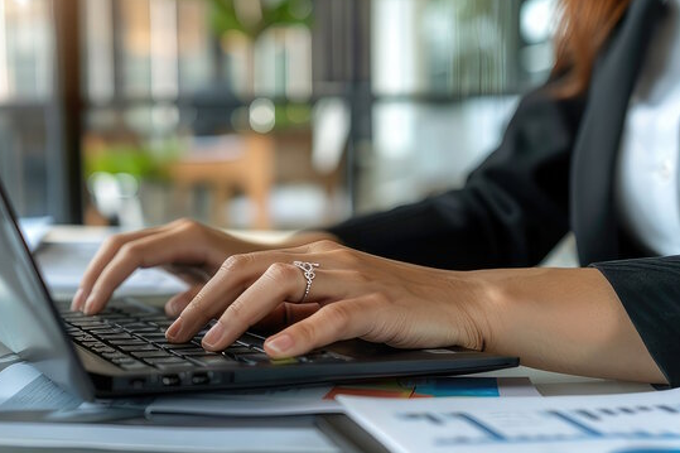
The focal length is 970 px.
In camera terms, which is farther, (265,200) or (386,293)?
(265,200)

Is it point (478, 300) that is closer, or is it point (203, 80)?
point (478, 300)

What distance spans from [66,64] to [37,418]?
3990 millimetres

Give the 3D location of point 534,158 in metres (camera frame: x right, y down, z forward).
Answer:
(0.26, -0.09, 1.31)

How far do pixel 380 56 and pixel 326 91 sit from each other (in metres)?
1.22

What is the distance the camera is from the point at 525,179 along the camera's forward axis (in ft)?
4.29

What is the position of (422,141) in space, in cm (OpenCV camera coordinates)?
(44, -45, 526)

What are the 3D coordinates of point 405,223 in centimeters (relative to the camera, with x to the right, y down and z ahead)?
(8, 0, 118)

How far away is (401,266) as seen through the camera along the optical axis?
2.23ft

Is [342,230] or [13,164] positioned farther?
[13,164]

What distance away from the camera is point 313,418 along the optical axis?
1.63 ft

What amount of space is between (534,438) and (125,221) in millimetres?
5226

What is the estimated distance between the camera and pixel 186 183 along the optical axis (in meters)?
5.67

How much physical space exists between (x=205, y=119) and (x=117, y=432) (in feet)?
13.8

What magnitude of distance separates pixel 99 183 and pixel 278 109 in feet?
3.82

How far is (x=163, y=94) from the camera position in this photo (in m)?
4.54

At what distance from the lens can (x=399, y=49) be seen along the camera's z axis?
5.51m

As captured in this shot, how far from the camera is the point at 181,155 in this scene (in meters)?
5.55

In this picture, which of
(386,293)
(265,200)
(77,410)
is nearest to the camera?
(77,410)

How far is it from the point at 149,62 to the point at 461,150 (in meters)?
1.95

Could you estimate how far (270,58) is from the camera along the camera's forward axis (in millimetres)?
5870

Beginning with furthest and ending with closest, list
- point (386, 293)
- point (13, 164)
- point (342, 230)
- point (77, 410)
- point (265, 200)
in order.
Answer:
1. point (265, 200)
2. point (13, 164)
3. point (342, 230)
4. point (386, 293)
5. point (77, 410)

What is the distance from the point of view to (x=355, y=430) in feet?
1.58
